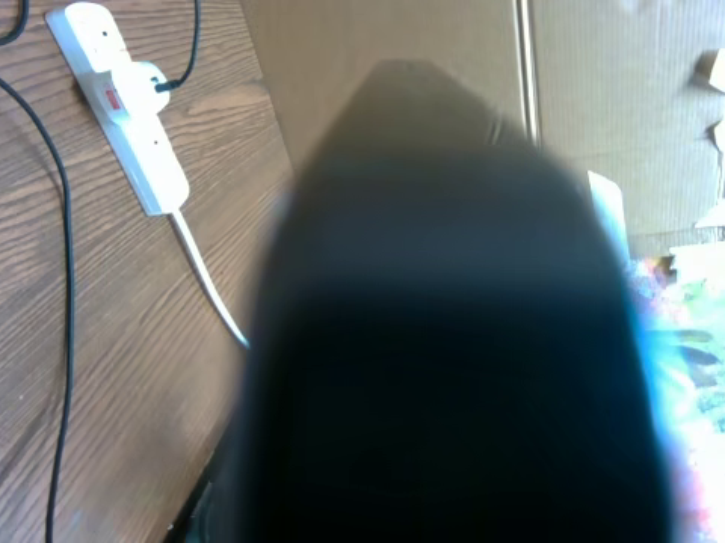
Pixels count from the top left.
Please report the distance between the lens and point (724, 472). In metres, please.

1.145 m.

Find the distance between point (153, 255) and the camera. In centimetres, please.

56.1 cm.

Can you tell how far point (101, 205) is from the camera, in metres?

0.501 m.

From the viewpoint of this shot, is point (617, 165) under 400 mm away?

No.

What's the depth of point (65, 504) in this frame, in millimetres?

428 mm.

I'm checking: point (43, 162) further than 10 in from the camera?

Yes.

